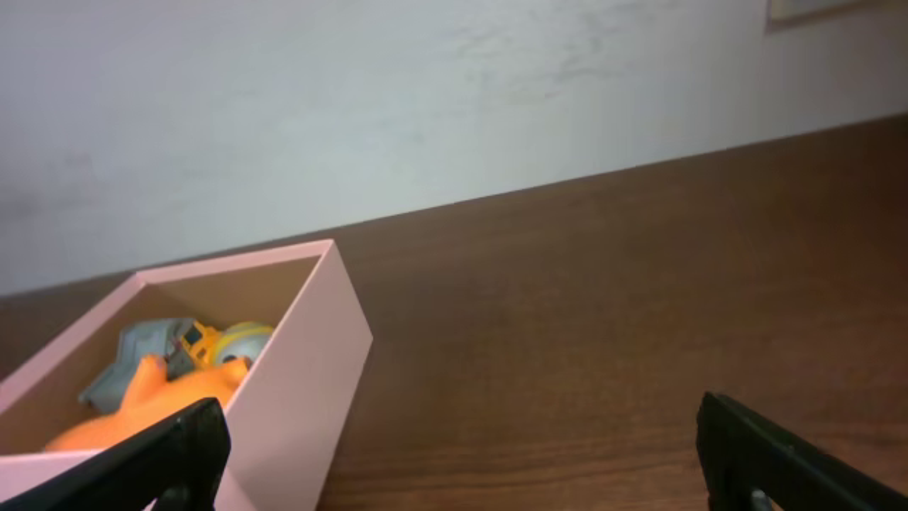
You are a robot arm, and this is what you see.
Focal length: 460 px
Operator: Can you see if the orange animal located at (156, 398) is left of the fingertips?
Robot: yes
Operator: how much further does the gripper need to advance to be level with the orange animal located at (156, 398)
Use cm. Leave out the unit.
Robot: 15.3
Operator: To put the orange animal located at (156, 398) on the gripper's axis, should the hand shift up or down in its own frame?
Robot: down
